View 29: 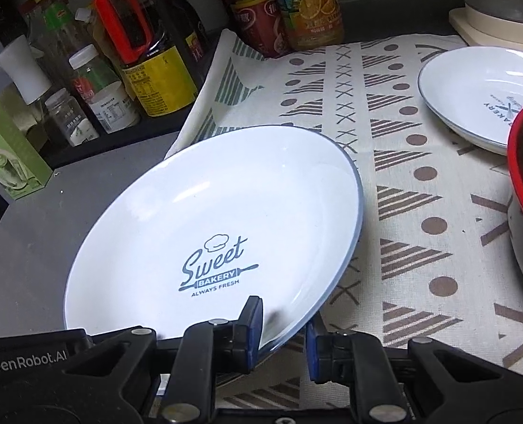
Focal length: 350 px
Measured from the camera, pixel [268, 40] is 462 millimeters away.
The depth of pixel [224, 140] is 240 millimeters.
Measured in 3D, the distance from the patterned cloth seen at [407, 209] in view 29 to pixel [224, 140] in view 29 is 137 millimeters.
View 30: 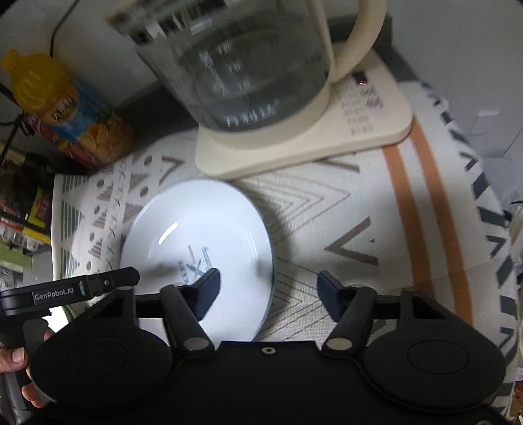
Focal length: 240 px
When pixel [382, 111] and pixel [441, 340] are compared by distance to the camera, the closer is pixel [441, 340].
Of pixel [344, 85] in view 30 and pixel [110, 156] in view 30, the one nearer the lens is pixel [344, 85] in view 30.
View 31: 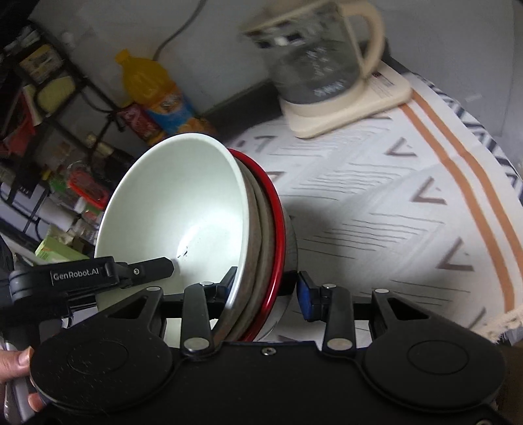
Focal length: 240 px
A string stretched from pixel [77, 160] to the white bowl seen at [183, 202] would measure 341 millimeters.
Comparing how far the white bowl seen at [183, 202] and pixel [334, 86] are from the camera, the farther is pixel [334, 86].
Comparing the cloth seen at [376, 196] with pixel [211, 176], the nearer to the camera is pixel [211, 176].
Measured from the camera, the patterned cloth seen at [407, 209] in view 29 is 235 millimeters away.
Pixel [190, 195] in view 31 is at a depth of 186 millimeters.
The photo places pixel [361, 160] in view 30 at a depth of 213 millimeters.
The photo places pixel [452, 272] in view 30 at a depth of 154 millimeters.
